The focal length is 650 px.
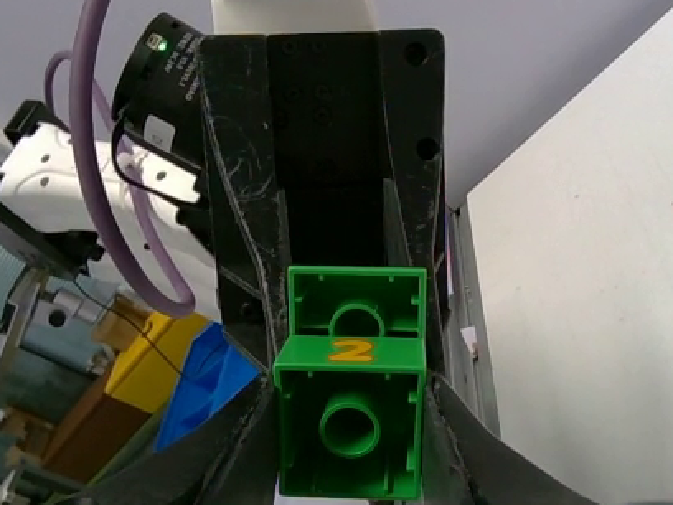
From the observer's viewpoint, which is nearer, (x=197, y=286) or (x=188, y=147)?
(x=188, y=147)

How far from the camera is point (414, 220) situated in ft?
0.635

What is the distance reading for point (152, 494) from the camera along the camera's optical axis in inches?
3.06

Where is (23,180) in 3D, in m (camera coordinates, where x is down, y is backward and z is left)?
(-0.047, -0.455, 0.210)

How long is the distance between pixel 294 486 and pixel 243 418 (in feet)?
0.114

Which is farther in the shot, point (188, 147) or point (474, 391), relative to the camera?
point (474, 391)

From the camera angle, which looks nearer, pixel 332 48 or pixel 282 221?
pixel 282 221

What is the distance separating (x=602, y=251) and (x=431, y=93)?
1.282 ft

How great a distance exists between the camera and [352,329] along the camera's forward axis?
153 millimetres

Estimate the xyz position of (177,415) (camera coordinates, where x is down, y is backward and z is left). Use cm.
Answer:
(26.3, -104.1, 25.6)

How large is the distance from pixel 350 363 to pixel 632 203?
0.490 m

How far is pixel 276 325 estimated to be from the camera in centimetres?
17.7

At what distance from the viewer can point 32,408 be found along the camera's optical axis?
5.119m

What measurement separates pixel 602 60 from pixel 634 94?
0.119 meters

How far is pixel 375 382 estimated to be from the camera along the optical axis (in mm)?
132

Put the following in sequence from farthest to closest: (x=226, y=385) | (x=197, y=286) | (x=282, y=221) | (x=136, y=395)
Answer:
(x=136, y=395)
(x=226, y=385)
(x=197, y=286)
(x=282, y=221)

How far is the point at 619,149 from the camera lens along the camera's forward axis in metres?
0.601

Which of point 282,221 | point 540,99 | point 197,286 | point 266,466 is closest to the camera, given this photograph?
point 266,466

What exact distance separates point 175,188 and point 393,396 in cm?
29.4

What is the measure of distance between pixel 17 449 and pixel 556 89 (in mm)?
4933

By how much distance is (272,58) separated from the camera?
0.221 meters

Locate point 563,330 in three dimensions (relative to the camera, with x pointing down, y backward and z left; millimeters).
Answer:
(66, -531, -192)

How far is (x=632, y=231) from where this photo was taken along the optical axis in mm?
527
